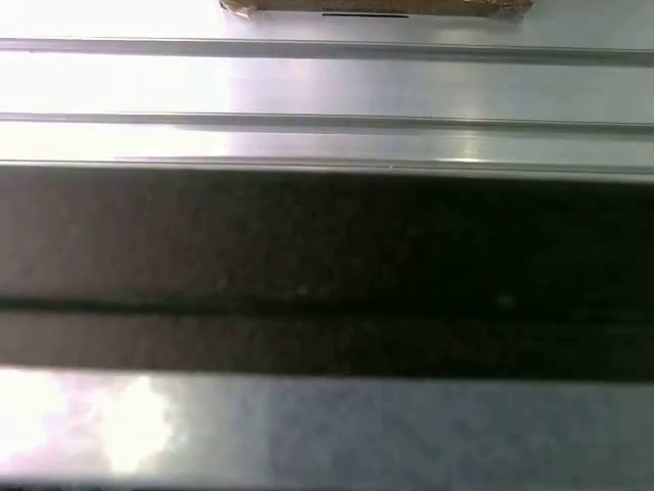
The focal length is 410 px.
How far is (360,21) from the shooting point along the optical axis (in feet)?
0.678

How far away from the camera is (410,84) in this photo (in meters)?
0.205

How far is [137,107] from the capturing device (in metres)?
0.205

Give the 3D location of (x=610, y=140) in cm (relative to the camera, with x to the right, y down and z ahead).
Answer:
(14.6, -5.6, 20.5)

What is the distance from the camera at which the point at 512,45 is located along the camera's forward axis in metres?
0.207

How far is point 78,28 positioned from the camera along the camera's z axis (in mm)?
206

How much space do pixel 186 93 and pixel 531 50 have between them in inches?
7.03

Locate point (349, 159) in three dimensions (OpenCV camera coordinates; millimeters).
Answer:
(13, -46, 204)

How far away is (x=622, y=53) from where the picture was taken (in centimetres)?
20.8

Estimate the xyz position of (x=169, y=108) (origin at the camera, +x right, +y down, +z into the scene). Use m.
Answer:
(-0.079, -0.071, 0.204)

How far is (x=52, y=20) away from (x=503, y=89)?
0.234m

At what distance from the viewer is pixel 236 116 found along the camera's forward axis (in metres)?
0.205

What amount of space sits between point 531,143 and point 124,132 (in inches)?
8.14

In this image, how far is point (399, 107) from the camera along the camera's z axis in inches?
8.05

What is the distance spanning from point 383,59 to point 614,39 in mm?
121

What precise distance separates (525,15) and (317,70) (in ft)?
0.368

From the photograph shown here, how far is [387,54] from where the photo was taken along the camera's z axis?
0.677 feet

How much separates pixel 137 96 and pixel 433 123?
0.496 feet
